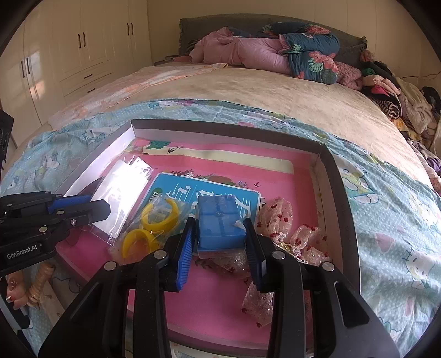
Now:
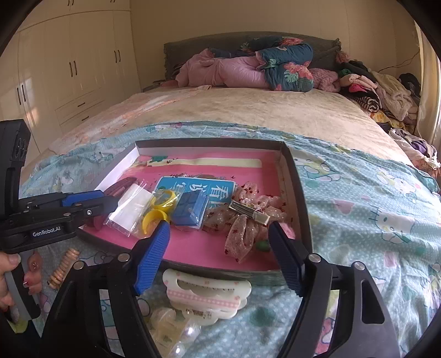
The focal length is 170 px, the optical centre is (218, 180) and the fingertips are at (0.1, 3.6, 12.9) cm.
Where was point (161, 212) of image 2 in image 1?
[147, 236]
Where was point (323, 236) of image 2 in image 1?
[363, 287]
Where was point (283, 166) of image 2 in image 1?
[321, 176]
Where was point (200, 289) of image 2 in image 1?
out of view
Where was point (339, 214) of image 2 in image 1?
[377, 252]
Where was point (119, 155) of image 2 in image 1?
[111, 136]
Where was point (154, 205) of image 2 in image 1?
[146, 220]
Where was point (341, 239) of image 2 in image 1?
[377, 289]
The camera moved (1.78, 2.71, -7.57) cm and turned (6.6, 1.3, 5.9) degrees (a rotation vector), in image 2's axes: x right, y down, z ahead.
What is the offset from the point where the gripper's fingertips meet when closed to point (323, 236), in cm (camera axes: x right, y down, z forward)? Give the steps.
Match in image 1: (363, 287)
Lens distortion: too large to triangulate
Estimated depth: about 15.1 cm
Right of the camera: about 11.4 cm
Down from the camera: about 6.0 cm
From the fingertips = (right, down, depth) - fingertips = (11.4, 6.0, 15.1) - (0.1, 3.6, 12.9) = (11.3, 2.4, 2.2) cm
Between the fingers? no
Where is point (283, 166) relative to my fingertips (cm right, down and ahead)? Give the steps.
Match in image 1: (321, 176)
Lens distortion: too large to triangulate
Estimated depth: about 25.9 cm
Right of the camera: about 10.5 cm
Down from the camera: about -2.4 cm
From the fingertips = (right, down, depth) - fingertips = (10.5, -2.4, 25.9) - (0.1, 3.6, 12.9) = (10.4, -6.0, 13.0) cm
Between the fingers? no
